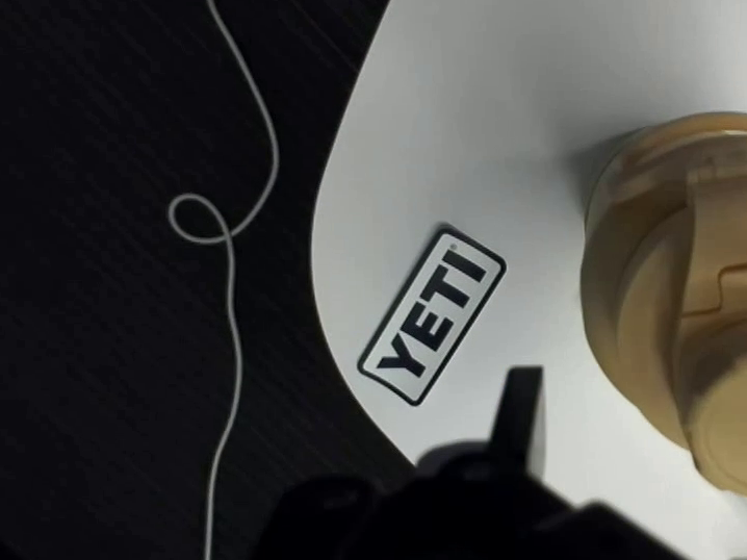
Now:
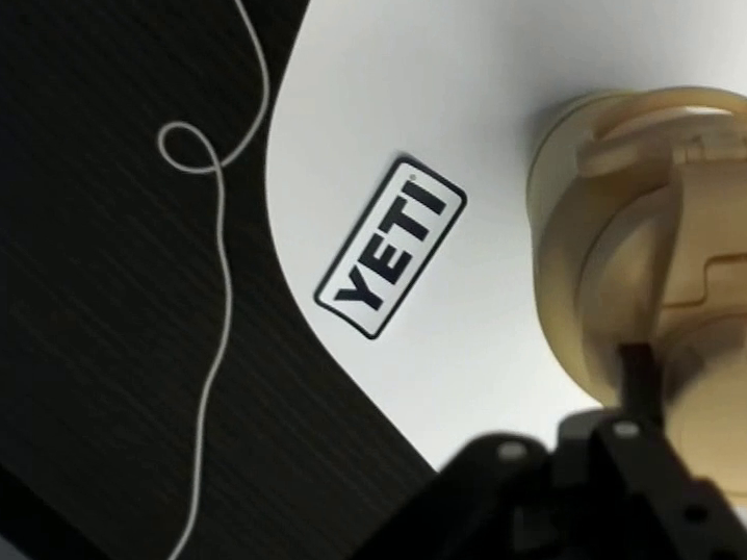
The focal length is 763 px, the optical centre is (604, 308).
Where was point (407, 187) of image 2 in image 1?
[448, 257]
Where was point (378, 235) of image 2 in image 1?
[420, 304]
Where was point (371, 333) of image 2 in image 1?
[414, 399]
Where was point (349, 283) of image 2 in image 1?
[391, 351]
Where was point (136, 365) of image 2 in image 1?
[145, 437]
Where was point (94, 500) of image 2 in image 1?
out of view
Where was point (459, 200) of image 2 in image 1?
[498, 267]
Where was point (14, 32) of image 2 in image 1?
[29, 114]
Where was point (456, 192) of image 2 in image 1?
[495, 259]
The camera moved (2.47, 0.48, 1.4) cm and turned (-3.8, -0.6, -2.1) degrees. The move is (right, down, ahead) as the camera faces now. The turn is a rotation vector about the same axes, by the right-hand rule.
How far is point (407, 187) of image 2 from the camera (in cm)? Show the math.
Match in image 1: (448, 257)
Lens distortion: small
Corrected for the turn = (448, 257) rotated by (3.8, 0.6, 2.1) degrees = (458, 200)
Parallax in x = 458 − 407 = 51 px
Pixels from centre = 458 − 604 = -146 px
Depth = (focal length × move right − pixels from centre × move ahead) / parallax = (763 × 2.47 − (-146) × 1.4) / 51 = (1884.61 − (-204.4)) / 51 = 2089.01 / 51 = 41.0 cm
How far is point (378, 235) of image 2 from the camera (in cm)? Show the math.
Match in image 1: (420, 304)
Lens distortion: small
Corrected for the turn = (420, 304) rotated by (3.8, 0.6, 2.1) degrees = (429, 247)
Parallax in x = 429 − 378 = 51 px
Pixels from centre = 429 − 604 = -175 px
Depth = (focal length × move right − pixels from centre × move ahead) / parallax = (763 × 2.47 − (-175) × 1.4) / 51 = (1884.61 − (-245)) / 51 = 2129.61 / 51 = 41.8 cm
